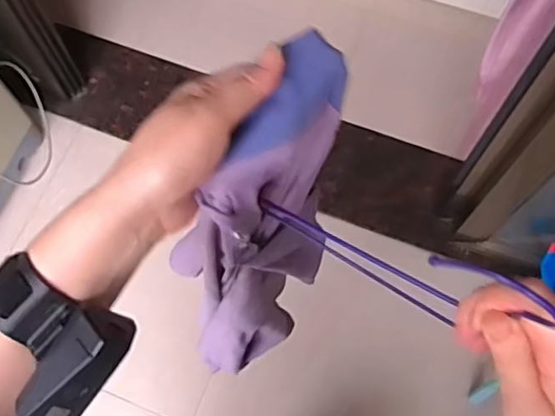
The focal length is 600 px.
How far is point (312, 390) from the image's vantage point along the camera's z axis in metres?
1.336

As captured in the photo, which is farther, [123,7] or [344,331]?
[123,7]

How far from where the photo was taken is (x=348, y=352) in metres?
1.337

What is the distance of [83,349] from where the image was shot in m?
0.295

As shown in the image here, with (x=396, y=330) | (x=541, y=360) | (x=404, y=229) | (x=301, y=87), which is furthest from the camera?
(x=404, y=229)

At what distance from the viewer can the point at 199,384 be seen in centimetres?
131.1

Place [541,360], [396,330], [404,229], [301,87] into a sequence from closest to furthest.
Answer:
[541,360], [301,87], [396,330], [404,229]

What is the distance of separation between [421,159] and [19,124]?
1013 mm

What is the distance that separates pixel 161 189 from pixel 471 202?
1.112 meters

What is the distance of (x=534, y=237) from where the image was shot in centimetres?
151.6

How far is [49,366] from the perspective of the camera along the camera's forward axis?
1.002 feet

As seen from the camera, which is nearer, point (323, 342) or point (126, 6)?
point (323, 342)

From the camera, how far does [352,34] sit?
1474mm

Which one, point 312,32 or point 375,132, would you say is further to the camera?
point 375,132

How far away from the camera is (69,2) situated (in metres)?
1.642

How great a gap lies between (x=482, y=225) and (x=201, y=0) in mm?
962

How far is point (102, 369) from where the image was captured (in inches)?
11.81

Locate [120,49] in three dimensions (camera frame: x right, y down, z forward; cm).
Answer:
(-40.8, -41.3, 154.9)

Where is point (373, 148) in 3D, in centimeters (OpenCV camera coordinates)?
(24.6, -15.4, 154.3)

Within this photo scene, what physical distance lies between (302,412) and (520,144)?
0.728 metres

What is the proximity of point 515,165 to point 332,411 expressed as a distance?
0.656 meters

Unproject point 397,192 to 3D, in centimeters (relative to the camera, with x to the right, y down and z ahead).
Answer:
(30.4, -3.9, 152.5)

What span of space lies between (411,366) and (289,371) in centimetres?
26.6
